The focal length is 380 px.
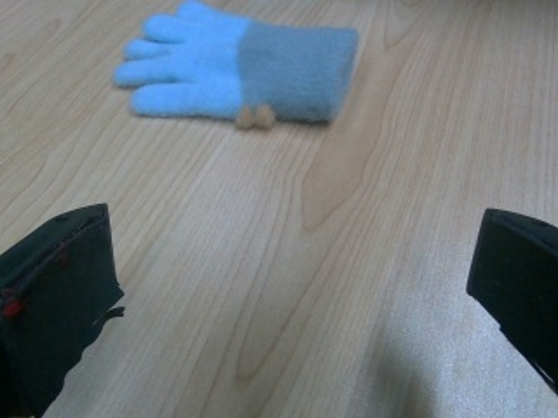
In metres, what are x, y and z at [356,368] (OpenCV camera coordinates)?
(0.024, 0.049, 0.118)

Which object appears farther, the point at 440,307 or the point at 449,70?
the point at 449,70

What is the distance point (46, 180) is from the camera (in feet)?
0.553

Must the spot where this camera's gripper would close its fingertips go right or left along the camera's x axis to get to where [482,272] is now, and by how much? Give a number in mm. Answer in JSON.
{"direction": "right", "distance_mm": 45}

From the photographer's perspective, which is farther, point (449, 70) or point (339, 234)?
point (449, 70)

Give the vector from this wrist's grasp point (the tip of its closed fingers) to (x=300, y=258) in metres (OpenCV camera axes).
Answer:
(0.005, 0.011, 0.026)

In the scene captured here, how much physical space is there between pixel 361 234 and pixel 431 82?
0.099 m

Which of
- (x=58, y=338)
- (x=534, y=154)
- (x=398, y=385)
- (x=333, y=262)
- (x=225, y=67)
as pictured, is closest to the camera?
(x=58, y=338)

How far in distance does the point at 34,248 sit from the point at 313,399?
87mm

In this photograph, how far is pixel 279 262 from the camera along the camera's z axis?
0.458 feet

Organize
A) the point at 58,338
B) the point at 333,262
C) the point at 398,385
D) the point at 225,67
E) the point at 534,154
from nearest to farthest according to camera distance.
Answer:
the point at 58,338 < the point at 398,385 < the point at 333,262 < the point at 534,154 < the point at 225,67

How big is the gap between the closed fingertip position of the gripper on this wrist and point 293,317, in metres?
0.032

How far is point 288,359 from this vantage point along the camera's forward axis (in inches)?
4.71

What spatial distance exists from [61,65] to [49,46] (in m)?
0.028

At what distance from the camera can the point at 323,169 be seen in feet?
0.538

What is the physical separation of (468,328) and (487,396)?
0.065 ft

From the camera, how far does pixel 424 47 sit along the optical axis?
0.695 ft

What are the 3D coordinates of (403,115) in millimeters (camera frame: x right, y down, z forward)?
(58, -44, 181)

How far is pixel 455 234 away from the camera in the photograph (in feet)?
0.471

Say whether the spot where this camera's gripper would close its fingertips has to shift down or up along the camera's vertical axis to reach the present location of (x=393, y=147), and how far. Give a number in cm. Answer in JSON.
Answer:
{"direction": "up", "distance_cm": 3.5}

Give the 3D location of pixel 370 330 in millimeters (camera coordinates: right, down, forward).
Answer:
(29, 39, 124)

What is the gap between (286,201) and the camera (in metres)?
0.156

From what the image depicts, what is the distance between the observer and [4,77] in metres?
0.219

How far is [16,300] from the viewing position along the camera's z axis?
0.058 m

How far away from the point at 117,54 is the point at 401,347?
0.221 m

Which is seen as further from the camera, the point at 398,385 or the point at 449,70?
the point at 449,70

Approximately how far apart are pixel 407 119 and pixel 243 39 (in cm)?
9.3
